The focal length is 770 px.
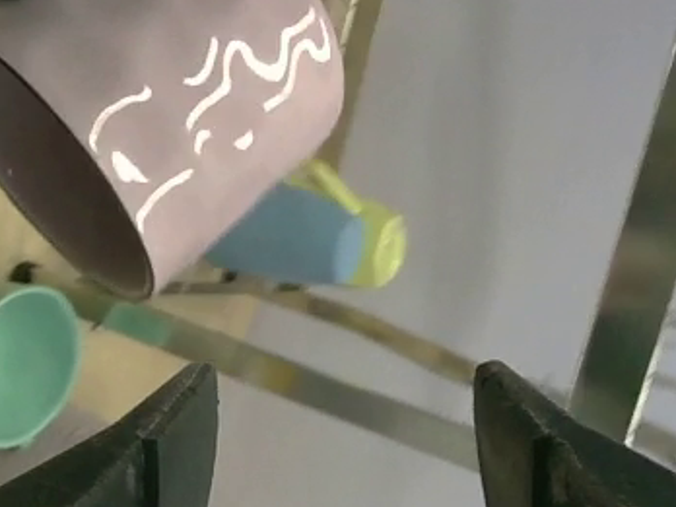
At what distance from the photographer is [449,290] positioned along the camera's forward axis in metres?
0.753

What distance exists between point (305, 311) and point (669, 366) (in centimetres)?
32.9

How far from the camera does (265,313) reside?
2.627 feet

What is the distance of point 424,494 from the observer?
27.82 inches

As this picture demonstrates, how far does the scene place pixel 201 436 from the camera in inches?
5.06

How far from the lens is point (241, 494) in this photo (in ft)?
2.479

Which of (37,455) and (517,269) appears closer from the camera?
(37,455)

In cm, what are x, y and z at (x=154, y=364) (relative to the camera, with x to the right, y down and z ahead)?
(-15.6, 9.5, 64.8)

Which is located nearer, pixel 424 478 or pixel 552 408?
pixel 552 408

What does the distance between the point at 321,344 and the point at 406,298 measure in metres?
0.099

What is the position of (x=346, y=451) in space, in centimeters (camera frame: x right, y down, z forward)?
(0.9, 19.4, 73.8)

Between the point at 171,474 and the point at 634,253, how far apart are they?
11.67 inches

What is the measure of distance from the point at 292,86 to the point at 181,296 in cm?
47.1

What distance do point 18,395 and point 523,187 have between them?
506mm

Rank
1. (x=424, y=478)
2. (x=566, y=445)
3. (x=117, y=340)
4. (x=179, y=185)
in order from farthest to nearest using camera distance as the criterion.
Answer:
(x=424, y=478) > (x=117, y=340) > (x=179, y=185) > (x=566, y=445)

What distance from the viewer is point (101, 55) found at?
179 mm

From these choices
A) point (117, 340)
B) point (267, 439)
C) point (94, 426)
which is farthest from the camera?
point (267, 439)

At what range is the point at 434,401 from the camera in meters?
0.727

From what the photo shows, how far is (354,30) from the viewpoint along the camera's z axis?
708mm

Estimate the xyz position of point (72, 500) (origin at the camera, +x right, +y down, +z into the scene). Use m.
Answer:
(-0.029, 0.027, 0.081)

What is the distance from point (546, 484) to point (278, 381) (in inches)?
13.20

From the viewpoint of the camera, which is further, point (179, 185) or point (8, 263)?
point (8, 263)

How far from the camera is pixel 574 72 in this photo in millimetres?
771
